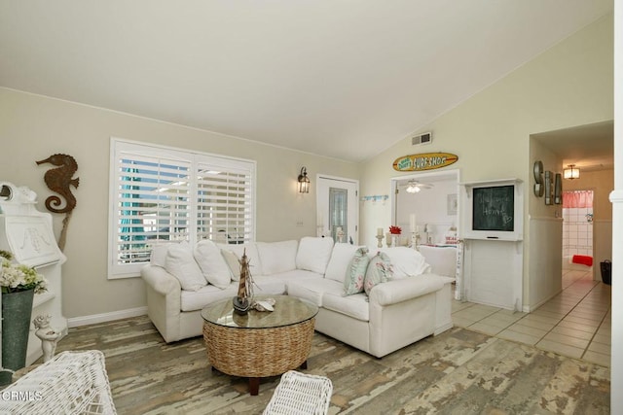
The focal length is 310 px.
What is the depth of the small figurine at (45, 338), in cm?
206.1
